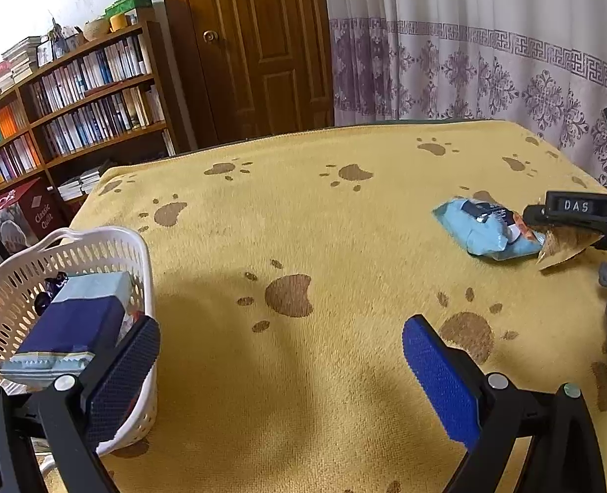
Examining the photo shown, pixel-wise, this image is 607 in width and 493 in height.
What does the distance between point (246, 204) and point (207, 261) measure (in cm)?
9.0

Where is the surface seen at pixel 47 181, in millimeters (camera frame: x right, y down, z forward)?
(-1458, -359, 1248)

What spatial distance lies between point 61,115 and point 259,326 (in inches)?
66.95

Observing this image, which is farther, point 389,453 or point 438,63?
point 438,63

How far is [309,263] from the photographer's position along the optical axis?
0.847 feet

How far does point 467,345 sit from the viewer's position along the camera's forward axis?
7.28 inches

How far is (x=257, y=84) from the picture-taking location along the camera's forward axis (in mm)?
1443

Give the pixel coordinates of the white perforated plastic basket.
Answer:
(6,305)

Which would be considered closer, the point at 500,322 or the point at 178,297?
the point at 500,322

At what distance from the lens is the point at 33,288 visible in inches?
6.90

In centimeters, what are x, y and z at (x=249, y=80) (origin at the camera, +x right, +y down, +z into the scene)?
(-27.4, -87.9, 142.1)

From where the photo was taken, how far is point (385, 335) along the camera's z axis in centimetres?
20.1

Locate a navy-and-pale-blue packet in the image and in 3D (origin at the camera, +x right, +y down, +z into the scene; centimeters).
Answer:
(80, 320), at (-11.9, 4.2, 12.8)

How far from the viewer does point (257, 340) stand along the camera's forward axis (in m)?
0.20

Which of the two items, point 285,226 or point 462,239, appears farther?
point 285,226

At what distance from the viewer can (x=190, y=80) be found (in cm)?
134.7

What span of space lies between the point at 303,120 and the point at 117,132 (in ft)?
3.37

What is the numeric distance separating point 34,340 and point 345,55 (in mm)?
1440

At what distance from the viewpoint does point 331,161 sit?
39.0cm
